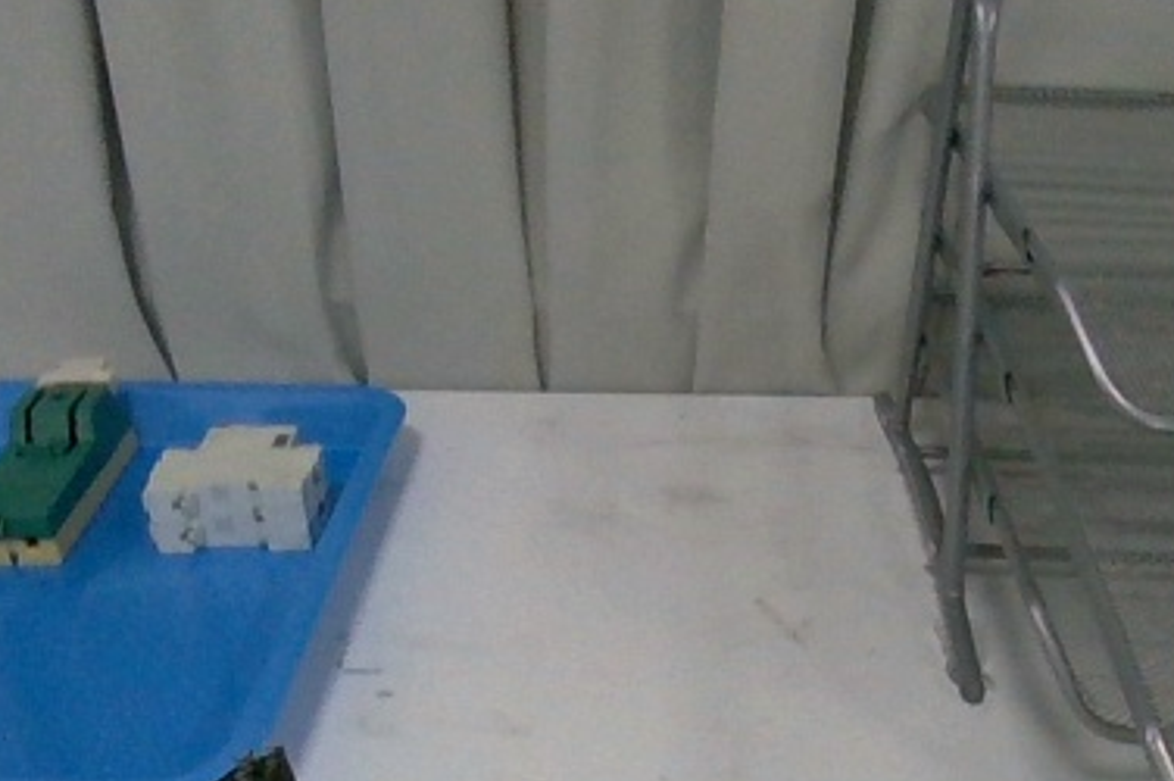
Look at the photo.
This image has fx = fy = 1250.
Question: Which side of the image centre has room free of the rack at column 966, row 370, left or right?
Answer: left

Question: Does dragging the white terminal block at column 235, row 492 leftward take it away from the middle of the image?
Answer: yes

